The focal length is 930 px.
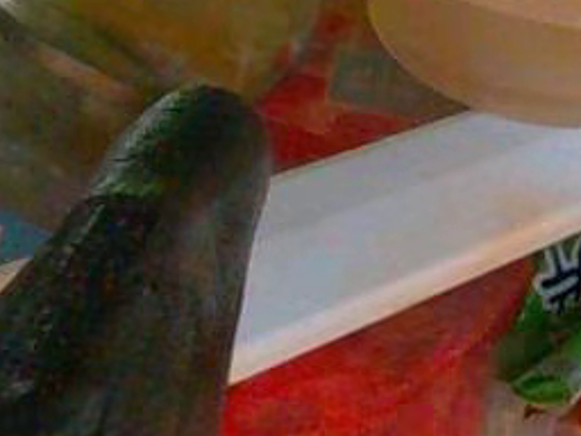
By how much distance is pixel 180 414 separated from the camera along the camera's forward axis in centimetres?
7.4

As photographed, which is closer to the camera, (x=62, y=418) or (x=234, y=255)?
(x=62, y=418)

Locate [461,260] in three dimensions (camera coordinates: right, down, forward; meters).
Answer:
(0.034, 0.008, 0.184)

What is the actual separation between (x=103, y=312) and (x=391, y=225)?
4.88 inches

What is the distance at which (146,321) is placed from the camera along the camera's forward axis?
0.069m

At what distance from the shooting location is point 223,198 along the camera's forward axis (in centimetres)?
8.6

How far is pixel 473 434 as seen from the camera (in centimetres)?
34.6

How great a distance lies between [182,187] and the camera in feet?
0.266

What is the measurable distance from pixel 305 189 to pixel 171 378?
12.1cm

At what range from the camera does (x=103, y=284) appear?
0.069 m

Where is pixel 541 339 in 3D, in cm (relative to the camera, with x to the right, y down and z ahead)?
(9.2, 4.5, 33.9)

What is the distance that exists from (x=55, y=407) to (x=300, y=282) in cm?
11.8

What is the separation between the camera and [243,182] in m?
0.093

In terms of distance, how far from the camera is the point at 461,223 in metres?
0.188

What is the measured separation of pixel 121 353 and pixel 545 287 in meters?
0.285

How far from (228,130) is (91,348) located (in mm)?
34

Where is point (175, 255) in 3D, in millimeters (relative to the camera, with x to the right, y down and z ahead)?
(-9, 3, 75)

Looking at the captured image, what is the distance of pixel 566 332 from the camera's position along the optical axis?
338 mm
